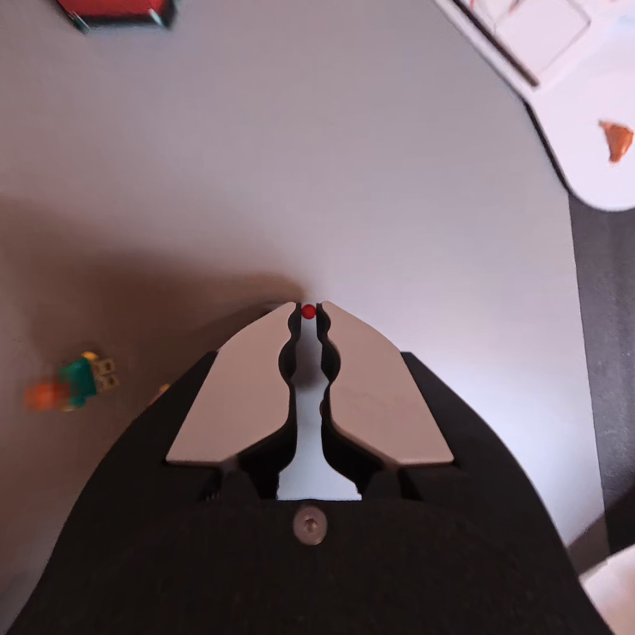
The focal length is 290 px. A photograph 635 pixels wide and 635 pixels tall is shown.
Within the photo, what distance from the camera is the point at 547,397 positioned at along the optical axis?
6.40 inches

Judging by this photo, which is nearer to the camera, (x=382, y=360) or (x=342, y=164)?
(x=382, y=360)

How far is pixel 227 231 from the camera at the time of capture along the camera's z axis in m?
0.152

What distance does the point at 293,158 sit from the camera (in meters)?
0.151

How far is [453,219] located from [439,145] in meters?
0.039

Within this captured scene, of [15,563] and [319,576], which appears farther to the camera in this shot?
[15,563]

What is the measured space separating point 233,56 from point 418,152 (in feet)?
0.346

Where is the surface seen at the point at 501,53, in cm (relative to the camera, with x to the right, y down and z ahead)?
(9.1, -13.1, 14.9)

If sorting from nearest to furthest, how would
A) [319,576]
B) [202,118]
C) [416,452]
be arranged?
[319,576] < [416,452] < [202,118]

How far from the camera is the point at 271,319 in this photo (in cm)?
11.2

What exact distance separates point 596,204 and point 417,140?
99mm

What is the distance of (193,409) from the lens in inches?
2.91

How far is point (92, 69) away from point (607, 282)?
291 millimetres

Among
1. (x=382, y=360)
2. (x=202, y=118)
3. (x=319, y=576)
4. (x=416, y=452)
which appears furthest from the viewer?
(x=202, y=118)

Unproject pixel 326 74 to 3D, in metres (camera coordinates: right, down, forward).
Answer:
(0.004, -0.123, 0.149)

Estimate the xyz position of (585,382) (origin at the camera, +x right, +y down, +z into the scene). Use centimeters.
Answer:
(14.9, 3.7, 16.3)

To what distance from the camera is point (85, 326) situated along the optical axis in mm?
151

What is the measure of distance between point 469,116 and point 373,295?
10.4 cm

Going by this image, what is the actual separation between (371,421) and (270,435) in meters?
0.025

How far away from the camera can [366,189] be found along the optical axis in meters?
0.153

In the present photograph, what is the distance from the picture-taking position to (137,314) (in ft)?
0.498

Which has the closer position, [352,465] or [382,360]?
[352,465]

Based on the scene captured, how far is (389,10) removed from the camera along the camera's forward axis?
0.149 meters
